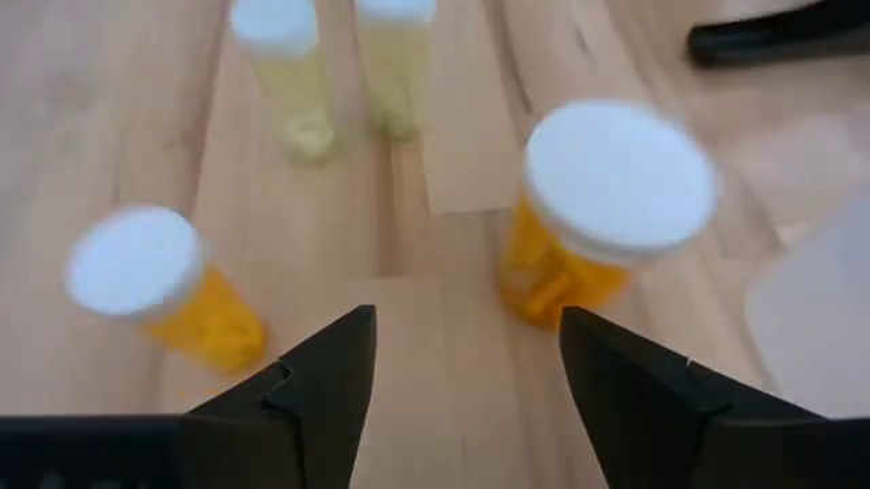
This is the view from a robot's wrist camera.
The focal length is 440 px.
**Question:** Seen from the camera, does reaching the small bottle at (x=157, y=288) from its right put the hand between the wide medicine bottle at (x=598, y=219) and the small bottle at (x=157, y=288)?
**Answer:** yes

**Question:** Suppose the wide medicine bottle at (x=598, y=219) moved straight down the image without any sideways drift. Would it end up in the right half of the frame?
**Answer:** yes

